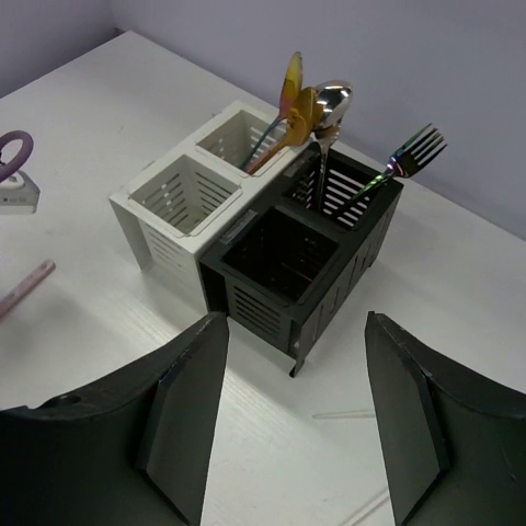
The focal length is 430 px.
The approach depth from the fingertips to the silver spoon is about 31.5 cm.
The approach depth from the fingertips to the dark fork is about 25.7 cm.
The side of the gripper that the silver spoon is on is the right.
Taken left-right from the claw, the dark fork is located 11.8 cm right.
